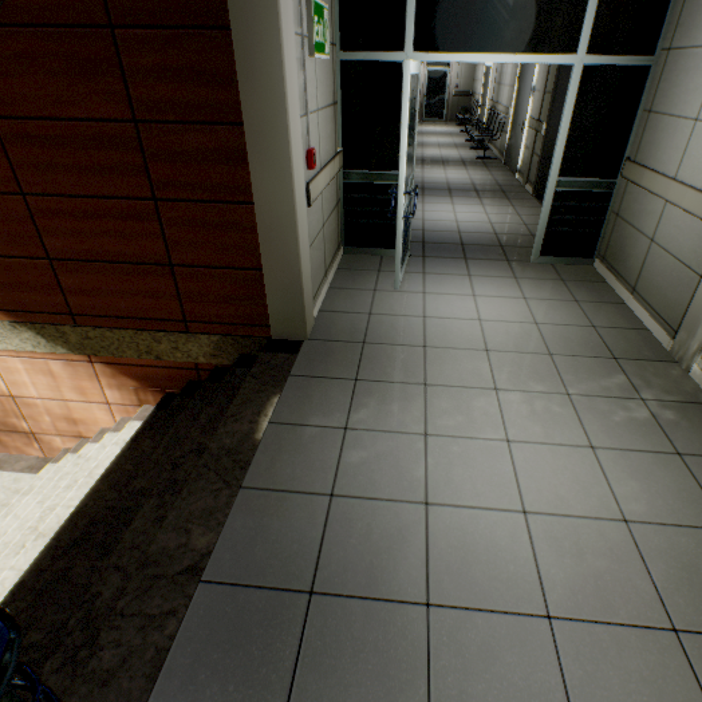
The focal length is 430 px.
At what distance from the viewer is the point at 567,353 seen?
336 cm

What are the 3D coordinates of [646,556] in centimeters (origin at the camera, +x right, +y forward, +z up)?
(139, 197, -96)

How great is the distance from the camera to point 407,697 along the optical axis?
1580mm

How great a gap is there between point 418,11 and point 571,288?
3039 mm

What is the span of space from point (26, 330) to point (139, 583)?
300 centimetres

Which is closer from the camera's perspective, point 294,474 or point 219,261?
point 294,474

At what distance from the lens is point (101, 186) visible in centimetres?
312

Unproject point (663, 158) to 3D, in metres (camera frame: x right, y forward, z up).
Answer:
(2.75, 3.55, 1.69)

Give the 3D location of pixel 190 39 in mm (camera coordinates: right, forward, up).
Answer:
(-939, 2527, 1842)

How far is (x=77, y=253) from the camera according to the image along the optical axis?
3.46 m

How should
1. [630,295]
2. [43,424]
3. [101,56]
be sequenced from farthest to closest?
[43,424]
[630,295]
[101,56]

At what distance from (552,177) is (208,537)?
4532 mm

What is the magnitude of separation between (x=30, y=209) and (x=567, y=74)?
727 cm

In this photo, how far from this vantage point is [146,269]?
345 centimetres

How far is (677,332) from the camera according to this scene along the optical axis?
3245 mm

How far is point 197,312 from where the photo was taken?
3.61 m

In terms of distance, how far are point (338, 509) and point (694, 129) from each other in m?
3.87

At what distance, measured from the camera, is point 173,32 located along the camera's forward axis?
2.52 meters

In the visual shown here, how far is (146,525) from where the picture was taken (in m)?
2.40

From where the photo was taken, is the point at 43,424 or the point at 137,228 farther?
the point at 43,424

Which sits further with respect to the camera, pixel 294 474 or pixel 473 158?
pixel 473 158

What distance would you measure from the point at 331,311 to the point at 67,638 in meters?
2.79

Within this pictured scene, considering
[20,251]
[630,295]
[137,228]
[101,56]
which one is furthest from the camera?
[630,295]
